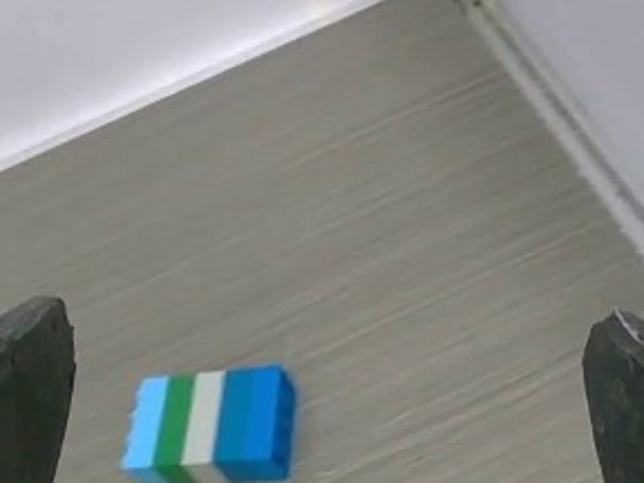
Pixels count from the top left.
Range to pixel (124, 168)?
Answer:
823 millimetres.
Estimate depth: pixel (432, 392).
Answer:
605 millimetres.
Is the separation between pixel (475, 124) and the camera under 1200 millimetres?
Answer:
Yes.
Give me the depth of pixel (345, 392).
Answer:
624 millimetres.
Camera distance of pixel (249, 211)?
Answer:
746 millimetres.
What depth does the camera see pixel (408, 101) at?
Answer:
771 millimetres.
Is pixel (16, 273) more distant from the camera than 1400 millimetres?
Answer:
No.
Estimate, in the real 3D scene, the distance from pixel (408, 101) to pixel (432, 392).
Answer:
264 millimetres.
